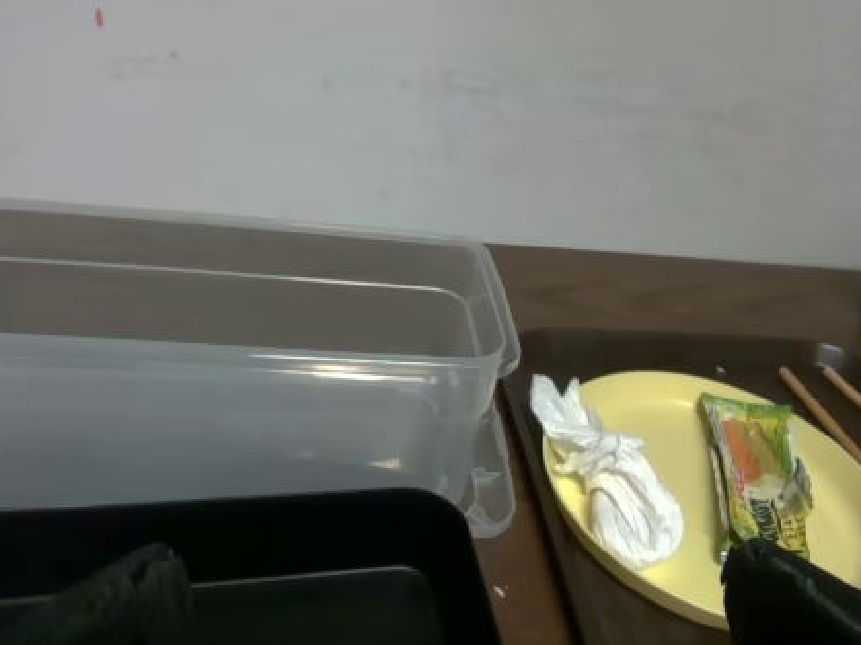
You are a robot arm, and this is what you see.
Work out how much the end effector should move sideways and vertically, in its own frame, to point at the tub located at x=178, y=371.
0.106 meters to the left, 0.041 meters down
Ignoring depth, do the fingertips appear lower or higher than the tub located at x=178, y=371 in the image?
Lower
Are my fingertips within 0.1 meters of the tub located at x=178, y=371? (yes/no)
No
